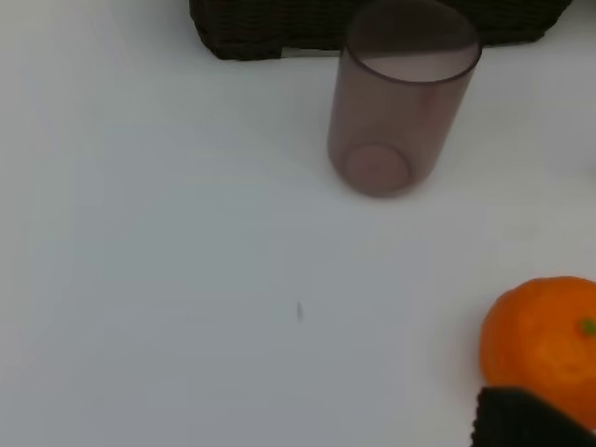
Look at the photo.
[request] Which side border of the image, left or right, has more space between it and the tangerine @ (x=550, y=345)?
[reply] left
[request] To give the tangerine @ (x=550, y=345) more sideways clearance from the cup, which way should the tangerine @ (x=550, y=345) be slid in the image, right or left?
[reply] right
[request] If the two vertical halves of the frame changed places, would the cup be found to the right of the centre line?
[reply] no
